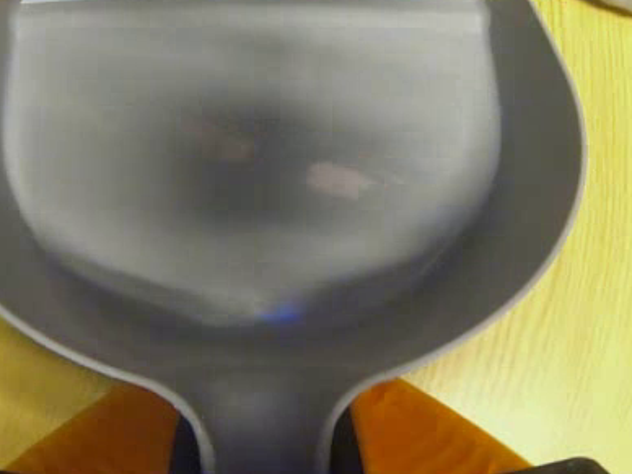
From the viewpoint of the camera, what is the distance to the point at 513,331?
180 mm

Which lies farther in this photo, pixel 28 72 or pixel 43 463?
pixel 28 72

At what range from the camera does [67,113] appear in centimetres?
16.0

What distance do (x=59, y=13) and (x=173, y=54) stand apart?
49 mm

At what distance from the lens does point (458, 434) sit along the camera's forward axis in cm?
10.5

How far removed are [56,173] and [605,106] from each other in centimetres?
22.1

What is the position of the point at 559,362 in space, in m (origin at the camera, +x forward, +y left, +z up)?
(0.178, -0.091, -0.058)

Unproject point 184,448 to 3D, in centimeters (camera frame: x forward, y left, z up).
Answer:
(10.1, 2.6, -5.2)

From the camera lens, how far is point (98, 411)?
0.11m

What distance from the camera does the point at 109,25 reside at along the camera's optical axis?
0.521 feet

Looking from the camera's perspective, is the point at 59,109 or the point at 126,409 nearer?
the point at 126,409

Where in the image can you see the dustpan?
(254, 168)

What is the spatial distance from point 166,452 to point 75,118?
126mm

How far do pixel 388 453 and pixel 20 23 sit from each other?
19.4 cm

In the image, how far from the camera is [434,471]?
9.3 cm

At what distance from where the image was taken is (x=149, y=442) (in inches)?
3.98

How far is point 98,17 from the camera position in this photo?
0.16 meters
